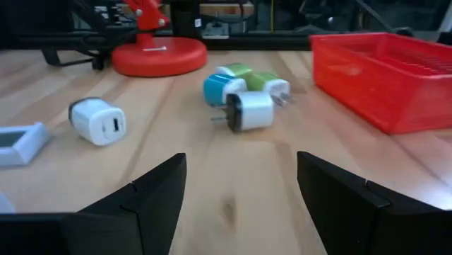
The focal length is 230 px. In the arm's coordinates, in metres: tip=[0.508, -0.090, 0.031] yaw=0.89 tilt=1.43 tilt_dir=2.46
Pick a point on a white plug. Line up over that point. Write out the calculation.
White plug: at (248, 109)
Where the gripper would land: (245, 219)
Error right in the picture ≈ 0.009 m
Error up in the picture ≈ 0.084 m
Picture right, in the arm's axes = (cos(yaw), sin(yaw)) = (cos(0.89), sin(0.89)) = (0.629, 0.777)
Picture up, in the arm's axes = (-sin(yaw), cos(yaw)) = (-0.777, 0.629)
Move = error right * picture right + error up * picture up = 0.009 * (0.629, 0.777) + 0.084 * (-0.777, 0.629) = (-0.060, 0.060) m
Goal = tip + move = (0.508, -0.090) + (-0.060, 0.060) = (0.448, -0.030) m
Length of the move = sqrt((-0.060)^2 + 0.060^2) = 0.085 m
Already lined up (within 0.02 m)? 0.085 >= 0.02, so no
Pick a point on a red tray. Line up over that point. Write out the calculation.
Red tray: at (385, 71)
Where the gripper would land: (245, 219)
Error right in the picture ≈ 0.118 m
Error up in the picture ≈ 0.093 m
Picture right, in the arm's axes = (cos(yaw), sin(yaw)) = (cos(0.89), sin(0.89)) = (0.629, 0.777)
Picture up, in the arm's axes = (-sin(yaw), cos(yaw)) = (-0.777, 0.629)
Move = error right * picture right + error up * picture up = 0.118 * (0.629, 0.777) + 0.093 * (-0.777, 0.629) = (0.002, 0.150) m
Goal = tip + move = (0.508, -0.090) + (0.002, 0.150) = (0.510, 0.060) m
Length of the move = sqrt(0.002^2 + 0.150^2) = 0.150 m
Already lined up (within 0.02 m)? 0.150 >= 0.02, so no
